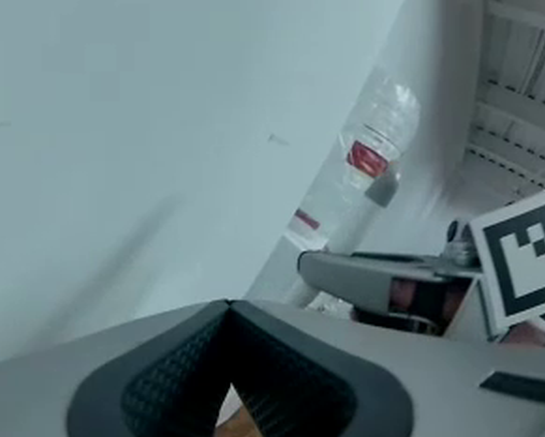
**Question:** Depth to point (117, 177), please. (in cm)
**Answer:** 22.2 centimeters.

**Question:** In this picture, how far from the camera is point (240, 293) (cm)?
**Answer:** 52.8 centimeters.

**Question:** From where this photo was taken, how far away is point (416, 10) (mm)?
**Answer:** 979 millimeters.

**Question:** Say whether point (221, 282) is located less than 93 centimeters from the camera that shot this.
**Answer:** Yep.

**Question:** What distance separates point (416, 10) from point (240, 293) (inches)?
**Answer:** 52.4 inches.

